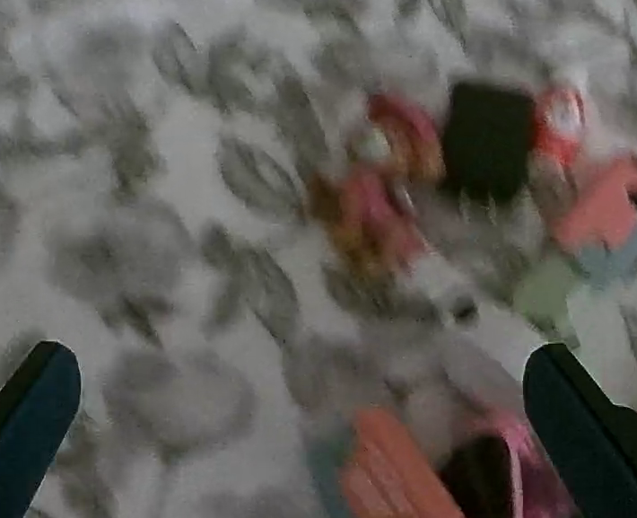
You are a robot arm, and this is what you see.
what depth is the spot at pixel [583, 153] at
Answer: approx. 26 cm
How far away does the spot at pixel [329, 170] sit from the point where this was shot?
Answer: approx. 26 cm
the spot at pixel [512, 104] further from lens than the spot at pixel [173, 54]
Answer: no
Compare the depth of the spot at pixel [339, 93] and the spot at pixel [420, 374]; which is closer to the camera?
Answer: the spot at pixel [420, 374]
Camera distance of the spot at pixel [171, 118]?
Answer: approx. 27 cm
